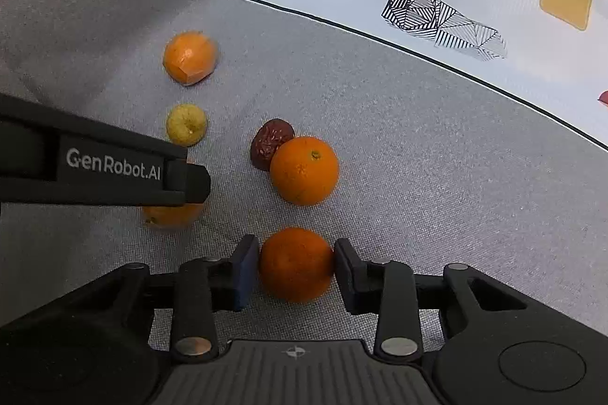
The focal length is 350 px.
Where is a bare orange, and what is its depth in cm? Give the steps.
Position in the image: (296, 264)
Endpoints: (295, 227), (295, 303)
Apparent size = 303 - 227 = 76 px
True size: about 3.1 cm
Depth = focal length * true size / apparent size = 350 * 3.1 / 76 = 14.3 cm
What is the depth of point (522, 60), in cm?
26.8
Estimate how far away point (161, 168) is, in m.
0.097
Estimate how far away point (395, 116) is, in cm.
23.6
